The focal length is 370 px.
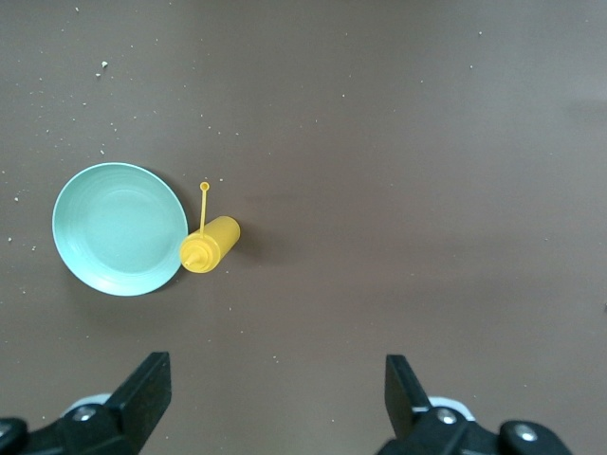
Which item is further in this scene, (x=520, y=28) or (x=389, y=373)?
(x=520, y=28)

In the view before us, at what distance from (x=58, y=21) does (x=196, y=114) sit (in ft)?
0.737

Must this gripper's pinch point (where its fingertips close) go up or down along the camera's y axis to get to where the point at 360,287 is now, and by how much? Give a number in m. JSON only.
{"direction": "down", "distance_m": 0.032}

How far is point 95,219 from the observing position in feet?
1.803

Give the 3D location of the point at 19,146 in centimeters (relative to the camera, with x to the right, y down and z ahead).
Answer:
(-42.2, -12.2, 53.5)

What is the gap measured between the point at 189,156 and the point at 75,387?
431mm

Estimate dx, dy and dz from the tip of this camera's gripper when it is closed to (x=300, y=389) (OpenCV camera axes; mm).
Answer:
(1, 205, 442)

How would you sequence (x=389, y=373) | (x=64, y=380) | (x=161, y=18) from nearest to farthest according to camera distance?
(x=389, y=373)
(x=161, y=18)
(x=64, y=380)

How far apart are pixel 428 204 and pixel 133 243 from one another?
451 mm

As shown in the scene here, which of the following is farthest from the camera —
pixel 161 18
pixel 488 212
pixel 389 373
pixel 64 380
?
pixel 64 380

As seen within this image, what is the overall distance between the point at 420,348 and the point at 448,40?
0.468m

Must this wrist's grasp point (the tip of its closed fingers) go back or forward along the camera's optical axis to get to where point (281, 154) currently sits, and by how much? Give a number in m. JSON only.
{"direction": "forward", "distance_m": 0.375}

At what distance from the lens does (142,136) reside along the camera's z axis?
53.3cm

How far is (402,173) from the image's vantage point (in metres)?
0.545

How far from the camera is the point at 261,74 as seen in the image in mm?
519

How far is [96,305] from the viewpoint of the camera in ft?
1.902

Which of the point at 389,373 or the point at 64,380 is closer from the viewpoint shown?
the point at 389,373

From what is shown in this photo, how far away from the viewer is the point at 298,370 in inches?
23.62

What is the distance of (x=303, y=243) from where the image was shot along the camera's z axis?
561 millimetres

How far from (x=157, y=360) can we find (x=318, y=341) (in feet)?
1.567

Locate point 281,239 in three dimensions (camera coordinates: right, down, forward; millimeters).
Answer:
(-38, 15, 560)

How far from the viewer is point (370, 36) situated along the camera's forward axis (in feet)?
1.678

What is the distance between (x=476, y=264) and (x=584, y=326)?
0.213 m

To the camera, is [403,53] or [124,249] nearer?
[403,53]

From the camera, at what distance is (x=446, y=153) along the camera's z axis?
0.540 metres

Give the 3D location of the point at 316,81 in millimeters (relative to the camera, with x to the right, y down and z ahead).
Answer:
(15, -210, 522)

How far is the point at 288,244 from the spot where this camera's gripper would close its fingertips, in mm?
400
